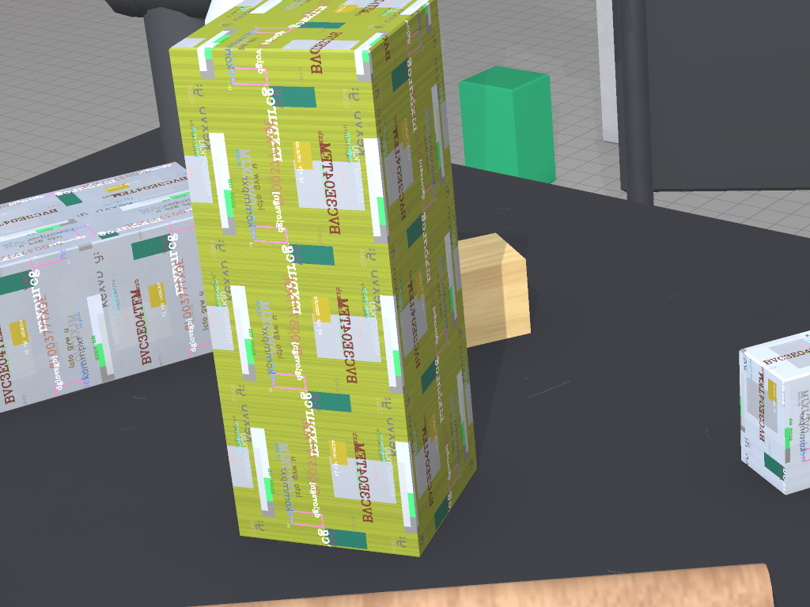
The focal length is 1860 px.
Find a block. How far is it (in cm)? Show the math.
Location: (493, 290)
Edge pixels: (490, 234), (499, 339)
Size in pixels = √((499 - 490)² + (339 - 234)²) = 105 px
Real size ≈ 5.1 cm
Depth = focal length × real size / size in pixels = 1860 × 5.1 / 105 = 90.3 cm
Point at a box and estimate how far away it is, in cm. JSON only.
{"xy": [331, 267], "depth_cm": 64.8}
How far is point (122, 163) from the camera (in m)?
1.133
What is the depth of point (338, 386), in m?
0.668
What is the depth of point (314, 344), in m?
0.664
